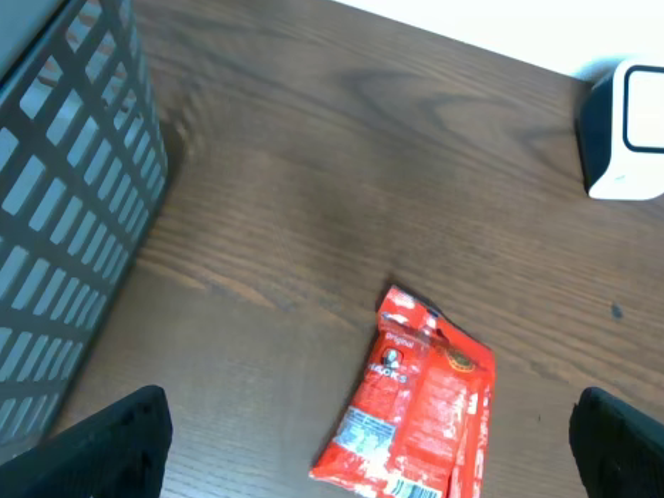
1. What's the distance from my viewpoint to the surface at (x=286, y=465)? I need it in cm. Use a full sentence.
From the lens, the surface at (x=286, y=465) is about 38.0 cm away.
2. What distance separates the surface at (x=541, y=352) from the camera? I need it in cm. Use a full sentence.
The surface at (x=541, y=352) appears at a camera distance of 42.4 cm.
3. Compare the depth of the surface at (x=111, y=56) and the surface at (x=206, y=302); which is closer to the camera? Use a full sentence.
Looking at the surface at (x=111, y=56) and the surface at (x=206, y=302), what sits nearer the lens is the surface at (x=111, y=56).
4. Which is at a greater distance from the camera, the surface at (x=245, y=309) or the surface at (x=438, y=91)? Use a full sentence.
Of the surface at (x=245, y=309) and the surface at (x=438, y=91), the one with the larger depth is the surface at (x=438, y=91).
5. Give me the depth of the surface at (x=299, y=434). I need it in cm. Use a full sentence.
The distance from the camera to the surface at (x=299, y=434) is 38.8 cm.
